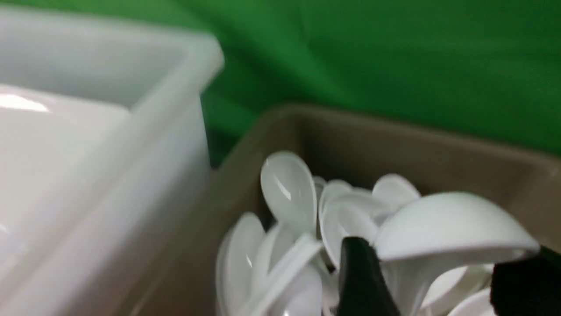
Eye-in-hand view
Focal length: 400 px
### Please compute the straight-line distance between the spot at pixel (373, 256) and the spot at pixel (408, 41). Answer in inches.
6.8 in

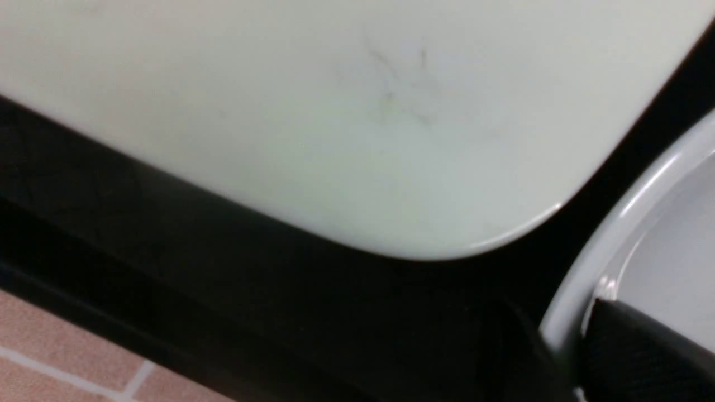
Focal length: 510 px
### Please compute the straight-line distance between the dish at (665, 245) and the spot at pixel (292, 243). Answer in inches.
3.6 in

